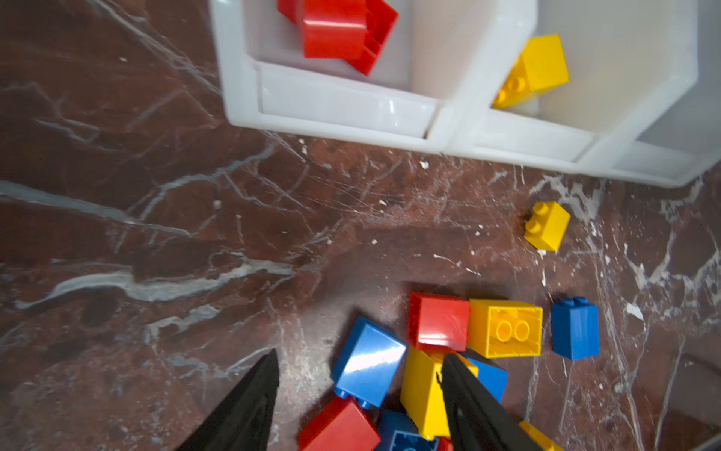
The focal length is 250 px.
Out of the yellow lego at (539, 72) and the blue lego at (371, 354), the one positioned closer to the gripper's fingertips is the blue lego.
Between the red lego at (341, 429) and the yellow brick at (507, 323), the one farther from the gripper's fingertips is the yellow brick.
